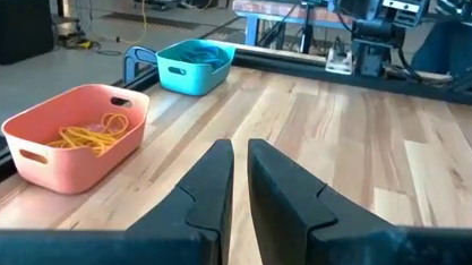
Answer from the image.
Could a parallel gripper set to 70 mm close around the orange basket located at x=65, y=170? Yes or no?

no

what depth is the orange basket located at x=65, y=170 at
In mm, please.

340 mm

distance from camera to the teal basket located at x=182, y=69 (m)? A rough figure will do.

0.59 m

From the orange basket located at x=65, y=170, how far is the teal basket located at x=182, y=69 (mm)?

292 mm

